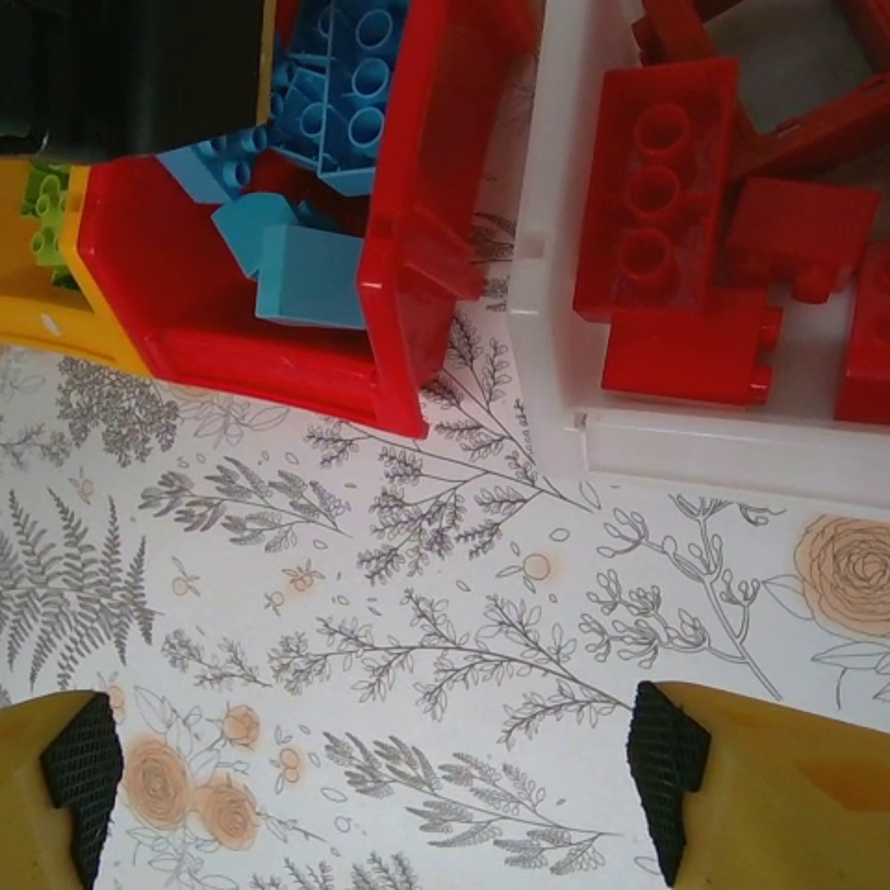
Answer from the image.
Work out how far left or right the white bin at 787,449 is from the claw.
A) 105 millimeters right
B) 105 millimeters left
A) 105 millimeters right

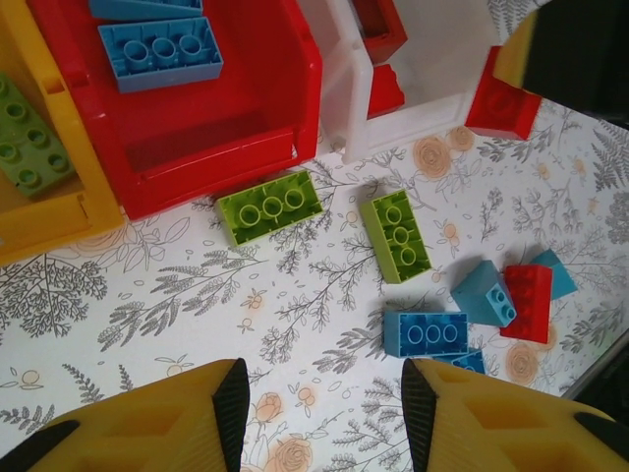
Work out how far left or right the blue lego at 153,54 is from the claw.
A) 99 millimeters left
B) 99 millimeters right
A) 99 millimeters left

